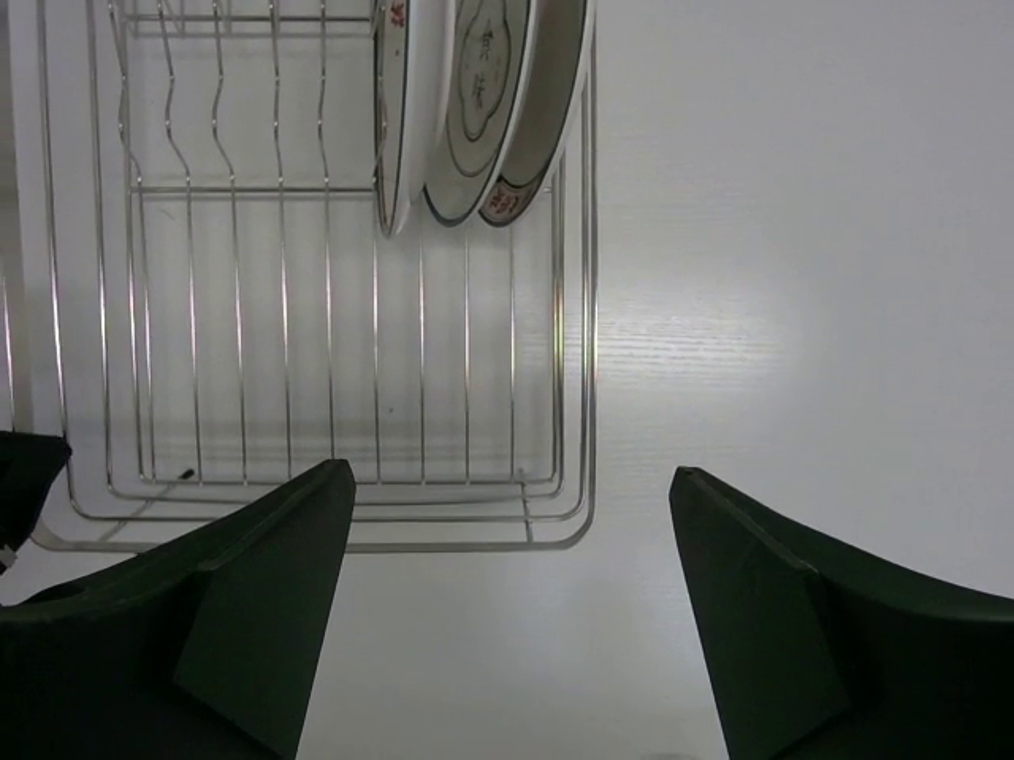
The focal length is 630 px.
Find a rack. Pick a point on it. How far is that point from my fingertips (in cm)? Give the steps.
Where the fingertips would meet: pixel (506, 478), depth ≈ 14.9 cm
Rack: pixel (233, 333), depth ≈ 43.2 cm
Ahead = object depth − fingertip depth = 43.2 − 14.9 = 28.3 cm
Right of the fingertips ≈ -19.6 cm
Down from the fingertips ≈ -5.9 cm
Straight-line distance = √(ahead² + right² + down²) = √(28.3² + (-19.6)² + (-5.9)²) = 34.9 cm
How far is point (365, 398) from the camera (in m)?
0.44
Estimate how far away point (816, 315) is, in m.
0.44
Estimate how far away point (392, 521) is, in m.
0.44
